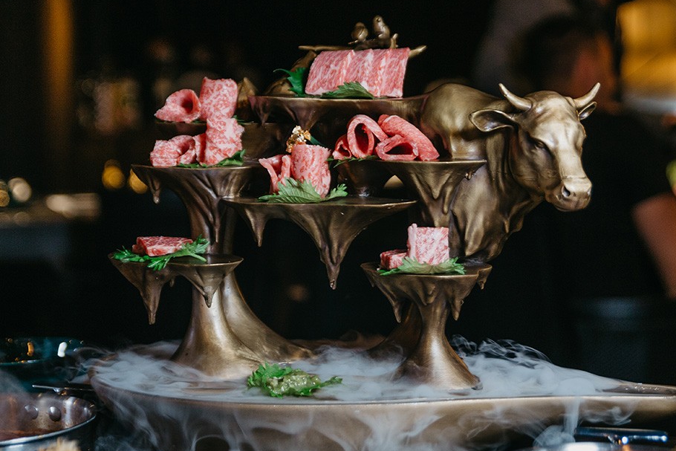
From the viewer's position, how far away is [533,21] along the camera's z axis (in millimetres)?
3978

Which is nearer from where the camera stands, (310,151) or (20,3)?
(310,151)

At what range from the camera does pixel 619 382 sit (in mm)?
1190

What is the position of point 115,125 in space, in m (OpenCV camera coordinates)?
(-1.56, -0.70, 6.62)

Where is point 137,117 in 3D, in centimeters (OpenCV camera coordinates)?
(-144, -77, 678)

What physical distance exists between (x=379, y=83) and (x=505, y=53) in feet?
9.47

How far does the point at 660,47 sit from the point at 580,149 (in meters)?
7.27

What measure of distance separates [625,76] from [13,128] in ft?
16.3

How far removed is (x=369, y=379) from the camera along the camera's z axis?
122 cm

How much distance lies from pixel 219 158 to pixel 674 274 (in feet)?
6.11

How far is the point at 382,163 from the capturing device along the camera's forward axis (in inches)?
45.2

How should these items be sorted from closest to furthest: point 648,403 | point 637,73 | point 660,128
1. point 648,403
2. point 660,128
3. point 637,73

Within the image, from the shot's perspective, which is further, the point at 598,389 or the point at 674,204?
the point at 674,204

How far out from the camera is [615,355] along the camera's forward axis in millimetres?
2109

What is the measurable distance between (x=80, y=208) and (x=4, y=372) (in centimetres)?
298

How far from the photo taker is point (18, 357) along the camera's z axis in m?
1.40

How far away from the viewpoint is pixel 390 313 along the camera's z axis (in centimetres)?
264

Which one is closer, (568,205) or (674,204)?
(568,205)

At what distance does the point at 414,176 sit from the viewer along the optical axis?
3.79 feet

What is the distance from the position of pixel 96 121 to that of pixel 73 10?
0.81 metres

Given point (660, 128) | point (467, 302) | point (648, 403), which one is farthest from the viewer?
point (660, 128)

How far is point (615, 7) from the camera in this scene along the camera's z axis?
4.12m

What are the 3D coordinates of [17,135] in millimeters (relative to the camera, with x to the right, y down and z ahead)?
(-1931, -542, 5721)
